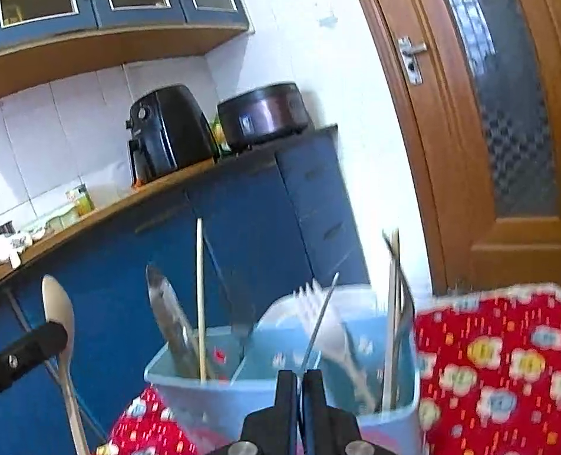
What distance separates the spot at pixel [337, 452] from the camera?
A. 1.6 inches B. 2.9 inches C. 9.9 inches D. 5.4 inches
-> B
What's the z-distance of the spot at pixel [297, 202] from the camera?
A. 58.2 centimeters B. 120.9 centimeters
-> B
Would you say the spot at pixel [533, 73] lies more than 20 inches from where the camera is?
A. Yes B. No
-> A
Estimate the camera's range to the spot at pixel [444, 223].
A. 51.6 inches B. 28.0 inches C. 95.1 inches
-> A
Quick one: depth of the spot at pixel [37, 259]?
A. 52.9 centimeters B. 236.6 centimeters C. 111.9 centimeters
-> A
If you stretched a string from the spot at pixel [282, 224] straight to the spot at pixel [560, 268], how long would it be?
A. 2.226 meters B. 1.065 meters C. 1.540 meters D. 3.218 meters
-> B
